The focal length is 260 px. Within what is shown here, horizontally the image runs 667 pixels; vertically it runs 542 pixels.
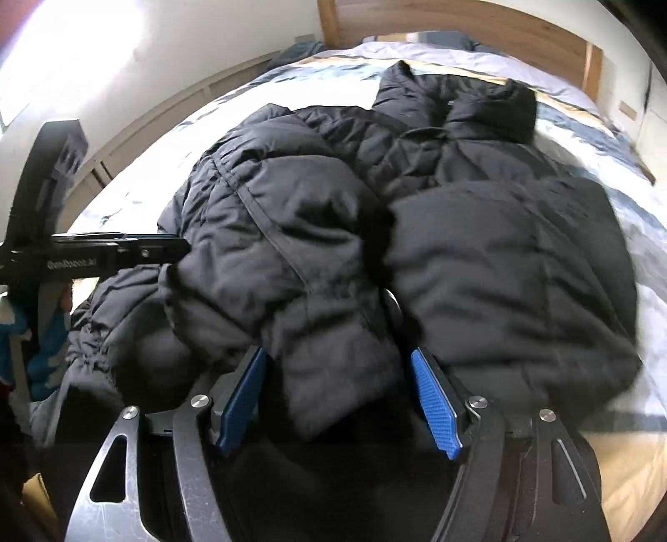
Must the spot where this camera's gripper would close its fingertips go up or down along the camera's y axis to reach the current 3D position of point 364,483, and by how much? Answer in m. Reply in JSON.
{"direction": "down", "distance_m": 0.054}

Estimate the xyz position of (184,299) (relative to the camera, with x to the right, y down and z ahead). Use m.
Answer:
(-0.095, 0.010, 0.138)

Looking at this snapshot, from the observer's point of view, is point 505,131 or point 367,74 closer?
point 505,131

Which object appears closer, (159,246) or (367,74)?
(159,246)

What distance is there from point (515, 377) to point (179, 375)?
185 millimetres

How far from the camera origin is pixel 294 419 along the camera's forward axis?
0.096 m

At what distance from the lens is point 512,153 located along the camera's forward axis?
0.224 meters

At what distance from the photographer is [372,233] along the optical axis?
143mm

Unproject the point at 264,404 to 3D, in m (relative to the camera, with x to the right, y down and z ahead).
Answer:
(-0.033, 0.055, 0.105)

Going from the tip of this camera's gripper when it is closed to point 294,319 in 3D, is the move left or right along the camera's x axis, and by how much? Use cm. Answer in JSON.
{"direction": "left", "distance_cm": 2.0}

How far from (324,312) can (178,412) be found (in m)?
0.072

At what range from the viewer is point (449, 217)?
0.427 feet

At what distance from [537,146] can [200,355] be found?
1.946ft

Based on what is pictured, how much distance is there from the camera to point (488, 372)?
3.79 inches

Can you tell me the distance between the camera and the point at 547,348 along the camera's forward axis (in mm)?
91

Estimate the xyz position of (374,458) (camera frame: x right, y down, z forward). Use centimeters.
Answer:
(1.7, 7.8, 9.5)

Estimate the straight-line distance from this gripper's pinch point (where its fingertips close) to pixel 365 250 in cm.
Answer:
5.5

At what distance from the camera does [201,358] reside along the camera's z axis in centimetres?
13.5

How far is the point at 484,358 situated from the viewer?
100 millimetres

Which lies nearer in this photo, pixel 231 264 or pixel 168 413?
pixel 168 413

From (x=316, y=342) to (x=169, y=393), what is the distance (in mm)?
108

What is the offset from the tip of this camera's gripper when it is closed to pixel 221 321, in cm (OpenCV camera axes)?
(-6.5, -1.5, 0.2)

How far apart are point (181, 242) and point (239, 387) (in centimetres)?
13.3

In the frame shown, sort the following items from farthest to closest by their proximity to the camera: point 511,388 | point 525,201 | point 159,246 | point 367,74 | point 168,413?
1. point 367,74
2. point 159,246
3. point 525,201
4. point 511,388
5. point 168,413

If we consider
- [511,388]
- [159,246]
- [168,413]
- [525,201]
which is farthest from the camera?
[159,246]

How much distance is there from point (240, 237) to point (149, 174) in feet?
1.836

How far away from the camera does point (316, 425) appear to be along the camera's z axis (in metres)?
0.092
